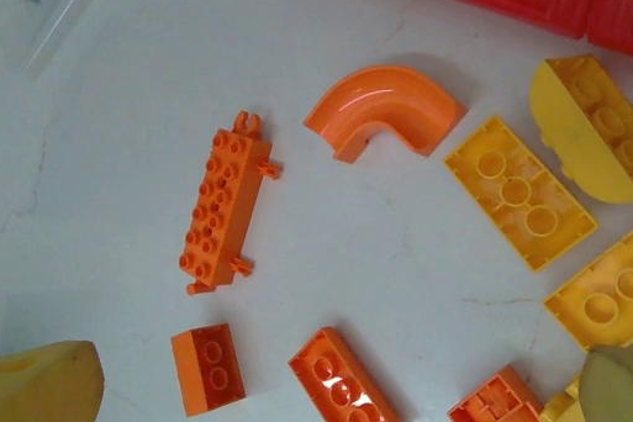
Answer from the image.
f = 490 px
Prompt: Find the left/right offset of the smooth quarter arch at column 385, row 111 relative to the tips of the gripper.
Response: It comes to 2.3 centimeters right.

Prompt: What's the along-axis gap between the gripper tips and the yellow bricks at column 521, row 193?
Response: Still 11.5 centimeters.

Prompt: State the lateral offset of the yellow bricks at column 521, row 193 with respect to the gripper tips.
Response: 7.6 centimeters right, approximately.

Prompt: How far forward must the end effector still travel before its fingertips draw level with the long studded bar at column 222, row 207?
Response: 19.6 centimeters.

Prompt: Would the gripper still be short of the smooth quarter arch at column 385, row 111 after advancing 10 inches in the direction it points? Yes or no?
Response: No.

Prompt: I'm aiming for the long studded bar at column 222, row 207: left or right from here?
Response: Confirmed: left.

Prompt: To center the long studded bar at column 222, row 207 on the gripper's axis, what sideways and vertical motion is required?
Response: Shift 7.3 centimeters left and 7.1 centimeters down.

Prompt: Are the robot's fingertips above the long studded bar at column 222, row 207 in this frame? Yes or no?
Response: No.

